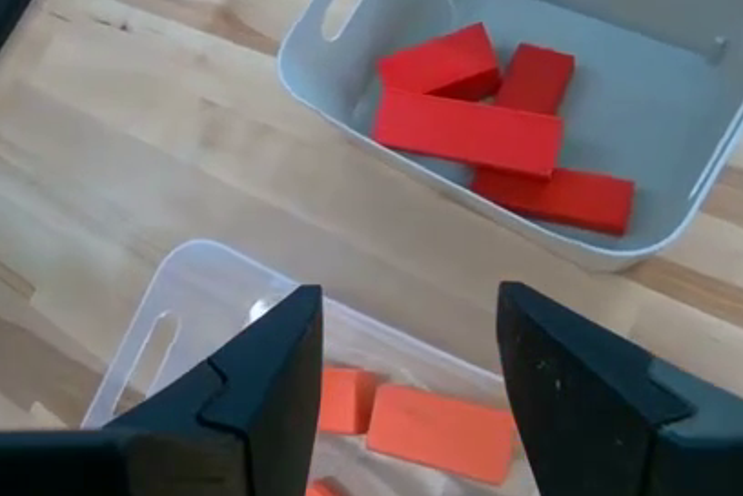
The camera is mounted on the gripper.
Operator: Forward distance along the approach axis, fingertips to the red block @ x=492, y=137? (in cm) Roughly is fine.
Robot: 19
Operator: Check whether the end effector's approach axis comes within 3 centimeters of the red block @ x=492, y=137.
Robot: No.
